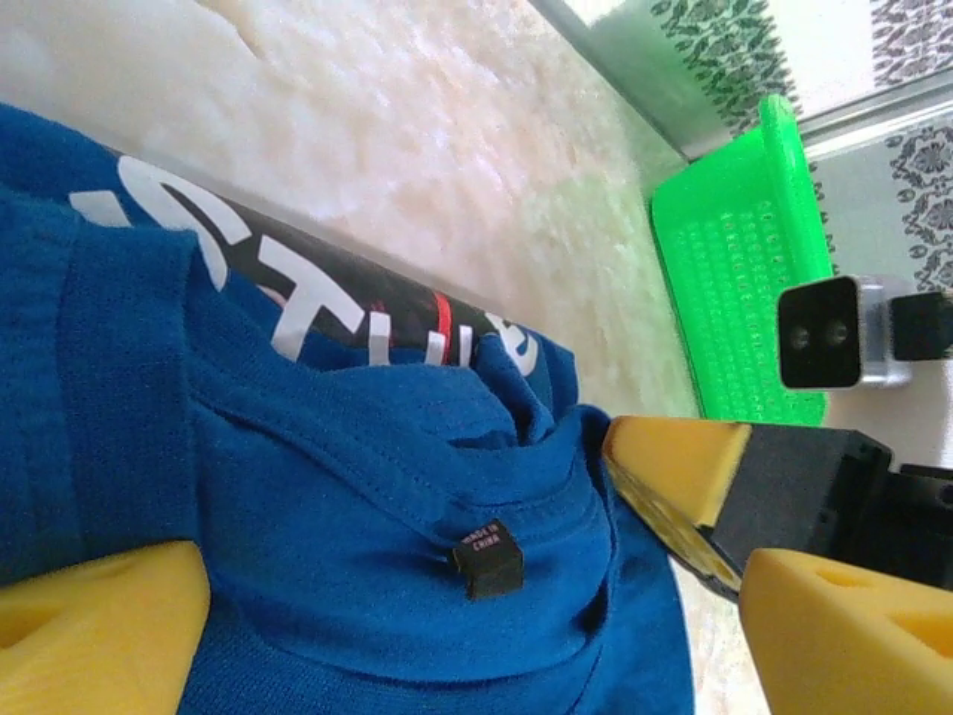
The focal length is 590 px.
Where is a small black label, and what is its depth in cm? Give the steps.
Pixel: (487, 557)
Opposite edges: (478, 531), (502, 595)
Size in pixels = √((502 - 478)² + (595 - 531)²) = 68 px
Real size ≈ 1.4 cm
Depth = focal length · real size / size in pixels = 590 · 1.4 / 68 = 12.1 cm
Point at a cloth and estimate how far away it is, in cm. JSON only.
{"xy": [325, 477], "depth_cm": 11.2}
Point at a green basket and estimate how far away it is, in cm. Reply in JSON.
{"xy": [736, 219], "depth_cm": 39.3}
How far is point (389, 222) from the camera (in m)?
0.200
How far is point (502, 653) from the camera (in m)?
0.134
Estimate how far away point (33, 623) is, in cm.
7.1
